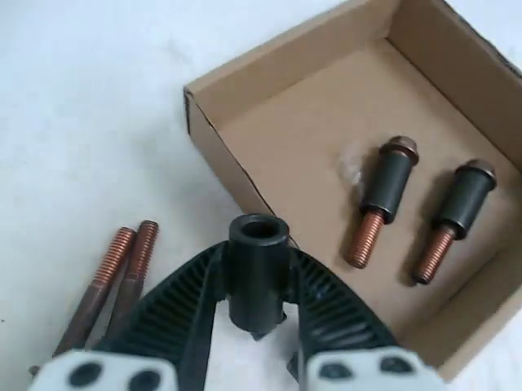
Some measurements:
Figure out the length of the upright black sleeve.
1.7 in
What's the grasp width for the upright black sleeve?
0.9 in
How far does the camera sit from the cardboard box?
8.4 in
